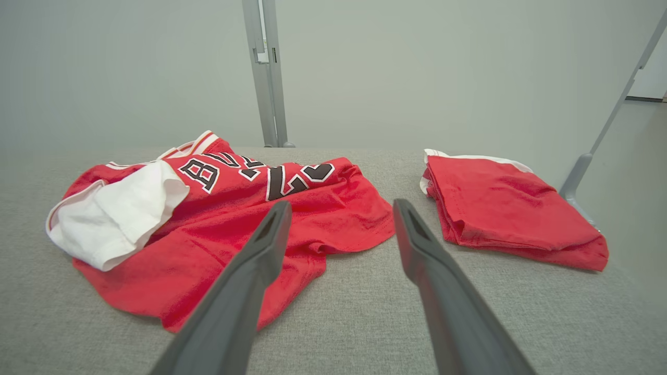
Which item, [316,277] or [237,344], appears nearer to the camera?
[237,344]

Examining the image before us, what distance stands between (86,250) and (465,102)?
0.80 m

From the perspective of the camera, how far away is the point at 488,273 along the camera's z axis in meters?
0.24

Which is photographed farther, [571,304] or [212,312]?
[571,304]

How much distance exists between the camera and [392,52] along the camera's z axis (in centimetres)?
63.1

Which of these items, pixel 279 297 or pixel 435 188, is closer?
pixel 279 297

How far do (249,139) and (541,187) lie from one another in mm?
665

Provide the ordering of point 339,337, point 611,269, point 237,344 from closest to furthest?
point 237,344
point 339,337
point 611,269

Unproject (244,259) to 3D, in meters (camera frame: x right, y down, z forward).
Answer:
(-0.027, 0.023, 0.079)

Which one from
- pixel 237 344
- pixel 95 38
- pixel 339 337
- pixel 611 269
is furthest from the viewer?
pixel 95 38

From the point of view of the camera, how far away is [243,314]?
0.214 ft

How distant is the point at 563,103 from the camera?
27.51 inches

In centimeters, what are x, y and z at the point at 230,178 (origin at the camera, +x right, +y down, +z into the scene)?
(-10.2, -0.8, 25.7)

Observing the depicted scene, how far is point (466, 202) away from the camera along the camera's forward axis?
0.29 metres

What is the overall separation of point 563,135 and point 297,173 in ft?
2.91

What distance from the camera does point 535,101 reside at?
69.5cm

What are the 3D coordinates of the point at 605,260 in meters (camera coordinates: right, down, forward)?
(0.284, 0.076, 0.251)

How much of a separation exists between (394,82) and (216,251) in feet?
2.01

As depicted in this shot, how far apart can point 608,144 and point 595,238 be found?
83.6cm

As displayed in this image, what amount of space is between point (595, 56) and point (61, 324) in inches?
43.33

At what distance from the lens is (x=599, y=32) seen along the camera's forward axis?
595 mm

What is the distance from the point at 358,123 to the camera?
0.73 m

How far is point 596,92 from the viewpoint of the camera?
681 mm
